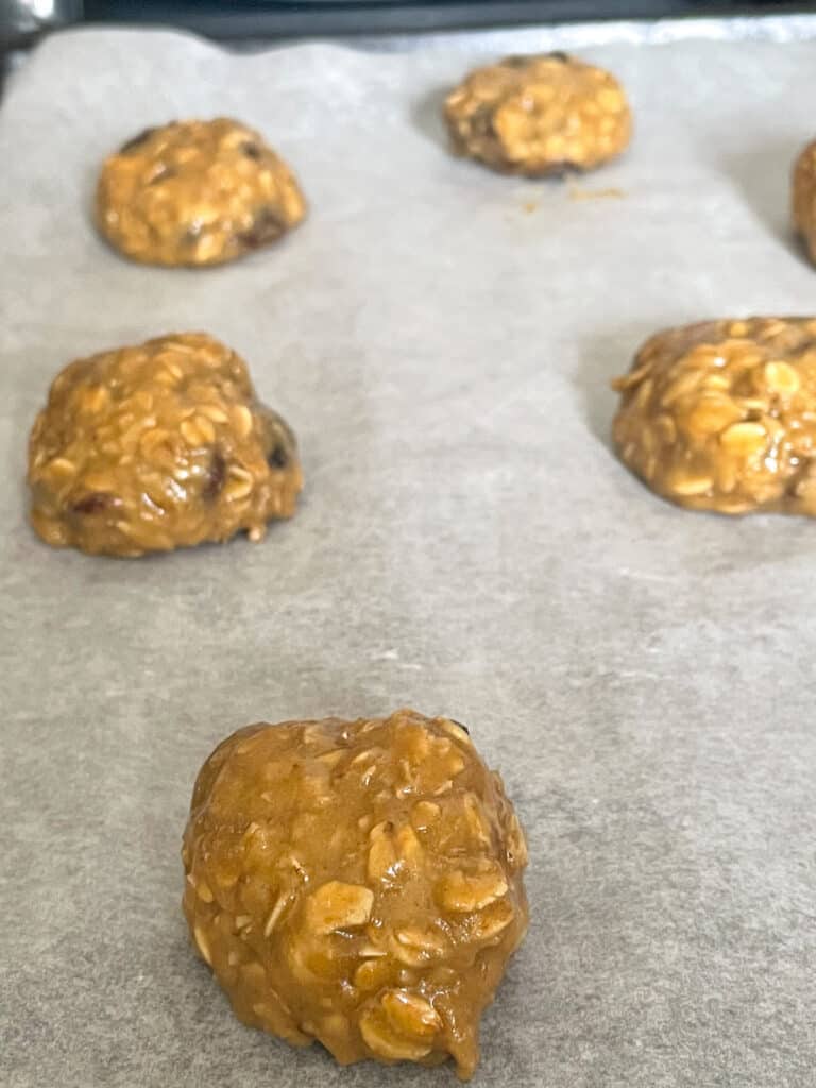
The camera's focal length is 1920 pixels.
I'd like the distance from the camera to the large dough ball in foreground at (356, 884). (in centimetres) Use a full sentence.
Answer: The range from the camera to the large dough ball in foreground at (356, 884) is 24 centimetres.
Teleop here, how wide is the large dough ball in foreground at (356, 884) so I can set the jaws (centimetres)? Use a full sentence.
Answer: The real width of the large dough ball in foreground at (356, 884) is roughly 4 centimetres.
